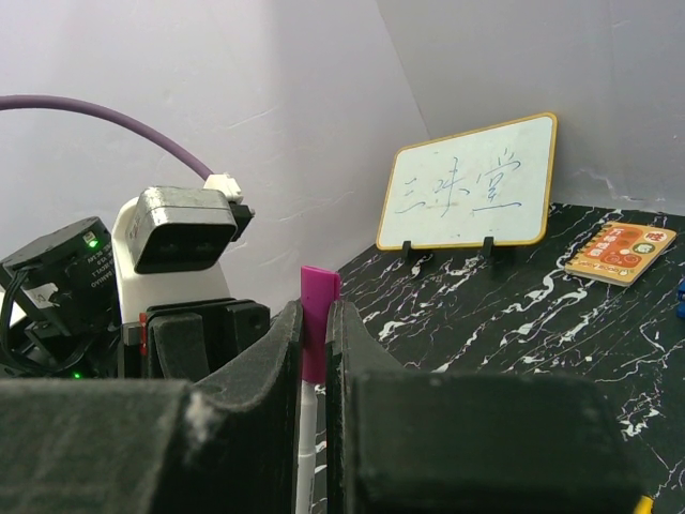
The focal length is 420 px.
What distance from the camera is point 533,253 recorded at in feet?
1.95

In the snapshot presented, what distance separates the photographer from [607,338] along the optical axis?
0.42 m

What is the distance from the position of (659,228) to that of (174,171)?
2.289ft

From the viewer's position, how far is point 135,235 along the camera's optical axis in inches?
7.67

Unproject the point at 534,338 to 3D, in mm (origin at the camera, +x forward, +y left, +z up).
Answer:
(462, -211, -86)

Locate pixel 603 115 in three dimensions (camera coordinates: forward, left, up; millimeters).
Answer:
(562, -350, 196)

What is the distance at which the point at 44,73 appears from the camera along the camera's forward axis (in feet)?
1.98

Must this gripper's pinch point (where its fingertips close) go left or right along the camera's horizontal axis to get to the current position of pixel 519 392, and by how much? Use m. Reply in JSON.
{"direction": "right", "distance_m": 0.022}

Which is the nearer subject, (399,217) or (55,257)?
(55,257)

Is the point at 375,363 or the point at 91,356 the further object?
the point at 91,356

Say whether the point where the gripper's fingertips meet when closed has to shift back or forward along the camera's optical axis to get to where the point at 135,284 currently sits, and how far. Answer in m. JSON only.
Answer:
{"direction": "forward", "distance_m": 0.054}

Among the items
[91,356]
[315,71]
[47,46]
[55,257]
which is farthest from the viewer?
[315,71]

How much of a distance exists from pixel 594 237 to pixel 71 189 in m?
0.75

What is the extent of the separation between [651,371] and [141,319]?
1.360 ft

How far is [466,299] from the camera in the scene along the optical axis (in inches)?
22.72

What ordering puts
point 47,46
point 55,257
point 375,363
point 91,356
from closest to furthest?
point 375,363
point 55,257
point 91,356
point 47,46

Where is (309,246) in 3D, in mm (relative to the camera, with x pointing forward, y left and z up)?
(838, 66, 28)

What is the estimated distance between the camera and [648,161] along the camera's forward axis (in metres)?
0.54

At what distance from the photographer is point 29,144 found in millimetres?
604

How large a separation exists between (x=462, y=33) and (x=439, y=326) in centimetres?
47.5

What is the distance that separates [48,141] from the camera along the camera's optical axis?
613 mm

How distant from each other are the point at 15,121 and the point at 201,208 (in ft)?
1.92

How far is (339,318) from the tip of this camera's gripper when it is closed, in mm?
31

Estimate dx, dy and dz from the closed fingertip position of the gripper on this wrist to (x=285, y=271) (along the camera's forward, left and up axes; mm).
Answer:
(678, 106, -4)

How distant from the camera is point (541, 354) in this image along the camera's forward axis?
441mm

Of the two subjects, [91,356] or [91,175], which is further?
[91,175]

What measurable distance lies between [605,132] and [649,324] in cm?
29.6
